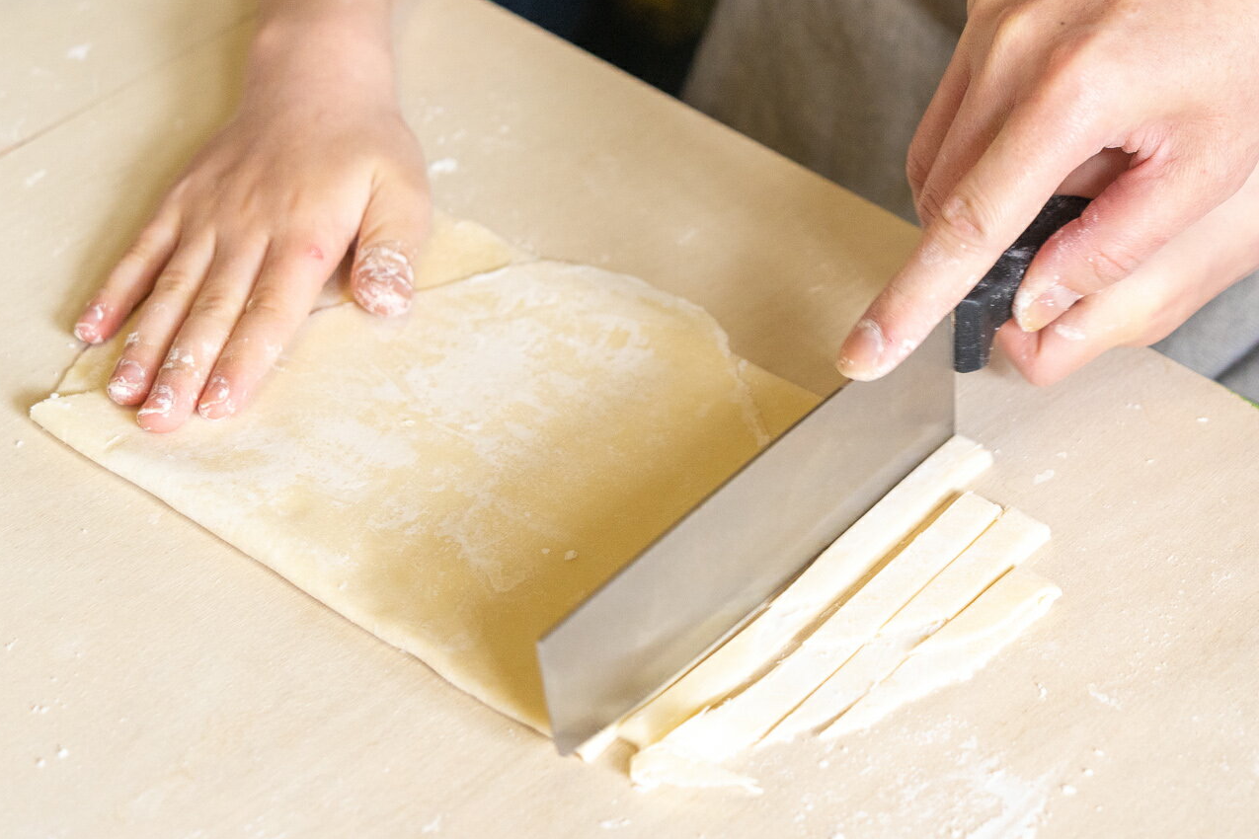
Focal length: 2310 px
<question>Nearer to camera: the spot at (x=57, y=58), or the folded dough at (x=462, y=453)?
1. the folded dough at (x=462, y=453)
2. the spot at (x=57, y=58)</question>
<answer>1. the folded dough at (x=462, y=453)</answer>
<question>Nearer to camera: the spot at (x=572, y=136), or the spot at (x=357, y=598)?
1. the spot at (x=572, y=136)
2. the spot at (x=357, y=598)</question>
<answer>2. the spot at (x=357, y=598)</answer>
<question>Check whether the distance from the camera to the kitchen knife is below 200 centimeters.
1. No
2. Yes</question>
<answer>2. Yes</answer>
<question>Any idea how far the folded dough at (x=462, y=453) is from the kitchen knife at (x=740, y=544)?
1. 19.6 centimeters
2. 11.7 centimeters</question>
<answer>2. 11.7 centimeters</answer>
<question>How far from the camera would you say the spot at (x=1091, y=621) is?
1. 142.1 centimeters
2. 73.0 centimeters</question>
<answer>2. 73.0 centimeters</answer>
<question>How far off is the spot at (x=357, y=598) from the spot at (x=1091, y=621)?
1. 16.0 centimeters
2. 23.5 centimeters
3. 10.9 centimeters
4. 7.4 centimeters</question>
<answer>2. 23.5 centimeters</answer>
